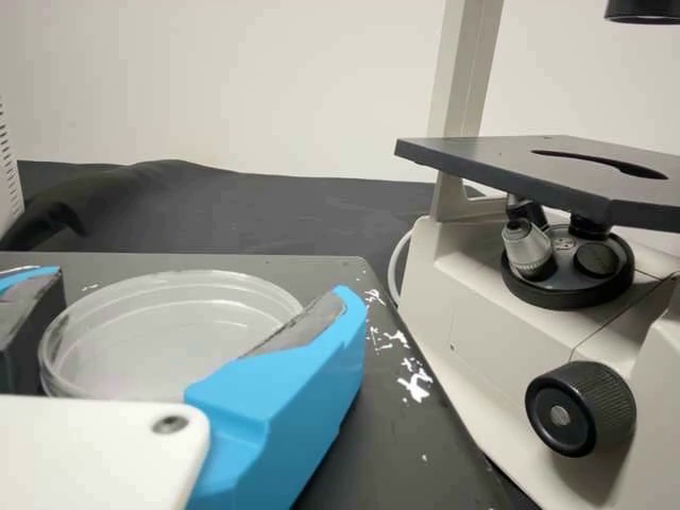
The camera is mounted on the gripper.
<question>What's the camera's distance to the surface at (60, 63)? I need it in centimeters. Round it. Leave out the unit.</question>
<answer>88</answer>
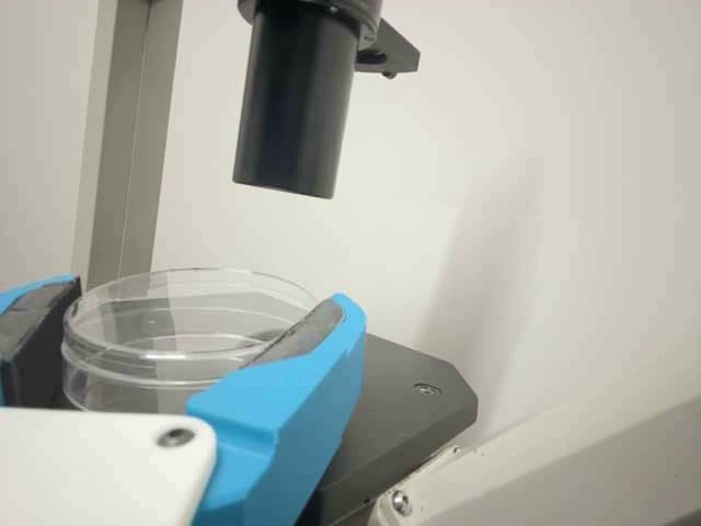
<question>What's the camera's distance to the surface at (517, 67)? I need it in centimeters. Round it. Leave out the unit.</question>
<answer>31</answer>
